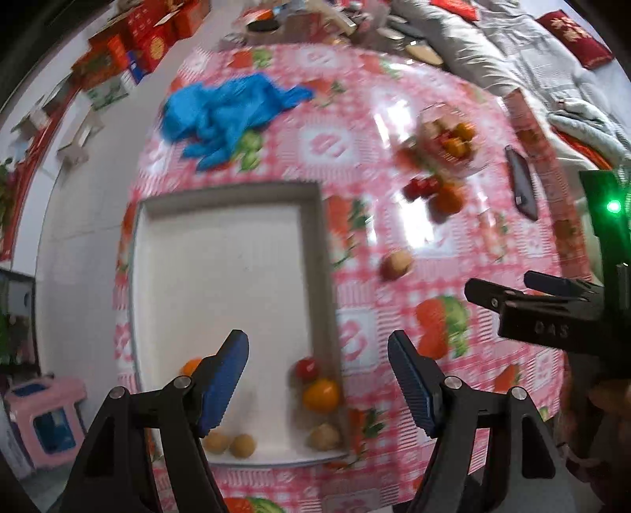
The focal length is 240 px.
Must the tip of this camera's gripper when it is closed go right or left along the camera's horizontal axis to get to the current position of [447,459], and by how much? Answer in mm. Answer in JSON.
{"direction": "right", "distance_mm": 34}

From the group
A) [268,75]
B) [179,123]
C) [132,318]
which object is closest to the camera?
[132,318]

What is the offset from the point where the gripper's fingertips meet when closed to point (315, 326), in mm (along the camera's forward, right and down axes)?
(110, -2, 23)

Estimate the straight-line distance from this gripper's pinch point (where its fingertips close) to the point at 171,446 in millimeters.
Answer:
96

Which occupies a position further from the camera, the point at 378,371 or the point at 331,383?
the point at 378,371

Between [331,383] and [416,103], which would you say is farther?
[416,103]

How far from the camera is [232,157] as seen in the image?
27.0 centimetres

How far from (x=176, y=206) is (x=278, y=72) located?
0.960ft

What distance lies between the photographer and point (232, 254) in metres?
0.24

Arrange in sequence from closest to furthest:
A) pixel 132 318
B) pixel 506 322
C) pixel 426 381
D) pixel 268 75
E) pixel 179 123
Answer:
pixel 426 381
pixel 506 322
pixel 132 318
pixel 179 123
pixel 268 75

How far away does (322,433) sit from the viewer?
0.20 metres

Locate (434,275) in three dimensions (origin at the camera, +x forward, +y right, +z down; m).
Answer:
(0.270, 0.140, 0.008)

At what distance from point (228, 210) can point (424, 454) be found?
385mm

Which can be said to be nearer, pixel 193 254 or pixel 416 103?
pixel 193 254

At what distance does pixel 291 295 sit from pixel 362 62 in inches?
17.90

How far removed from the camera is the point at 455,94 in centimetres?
35.8

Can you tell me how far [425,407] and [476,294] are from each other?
10.8 cm

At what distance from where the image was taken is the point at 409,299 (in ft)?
0.85

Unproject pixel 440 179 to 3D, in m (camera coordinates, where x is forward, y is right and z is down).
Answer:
(0.274, 0.161, -0.116)

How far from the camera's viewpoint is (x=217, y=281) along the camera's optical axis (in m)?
0.24

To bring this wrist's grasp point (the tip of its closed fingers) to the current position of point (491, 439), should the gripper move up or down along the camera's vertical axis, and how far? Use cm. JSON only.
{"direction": "down", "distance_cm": 2.6}

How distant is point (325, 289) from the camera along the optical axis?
0.25 meters

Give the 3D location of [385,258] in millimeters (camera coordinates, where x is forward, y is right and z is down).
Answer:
(267, 76, -12)

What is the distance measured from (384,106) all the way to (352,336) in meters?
0.35

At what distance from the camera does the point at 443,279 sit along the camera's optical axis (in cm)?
27.0

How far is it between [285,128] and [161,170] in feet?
0.58

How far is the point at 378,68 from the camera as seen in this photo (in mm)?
343
